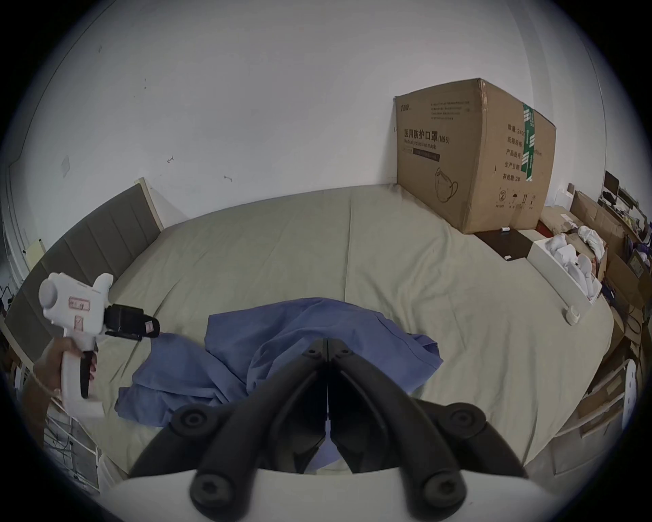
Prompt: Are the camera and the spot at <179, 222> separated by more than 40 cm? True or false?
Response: True

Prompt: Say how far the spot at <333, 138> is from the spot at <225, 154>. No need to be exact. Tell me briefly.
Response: I get 56 cm.

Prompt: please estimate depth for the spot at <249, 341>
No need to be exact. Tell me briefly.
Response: It's about 30 cm away.

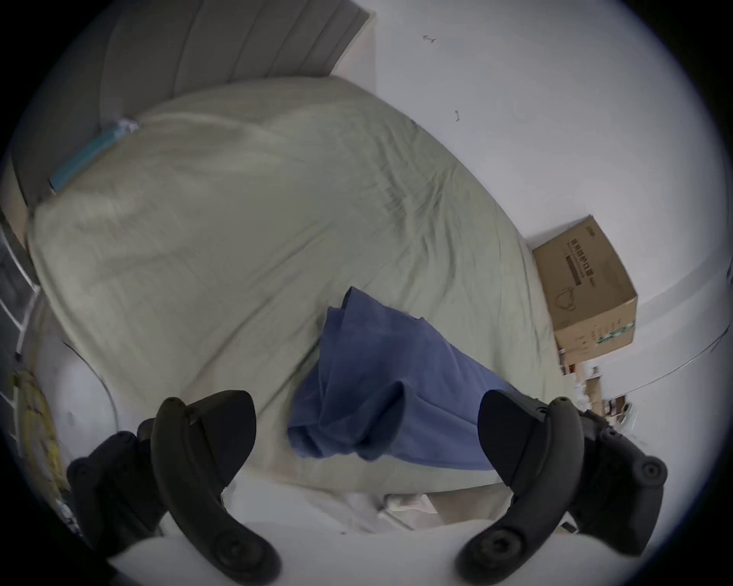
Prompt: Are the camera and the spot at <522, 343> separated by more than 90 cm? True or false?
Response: False

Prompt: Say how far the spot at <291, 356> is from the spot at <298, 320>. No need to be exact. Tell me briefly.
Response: I get 3 cm.

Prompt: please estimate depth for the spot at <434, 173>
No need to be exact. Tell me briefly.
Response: It's about 53 cm away.

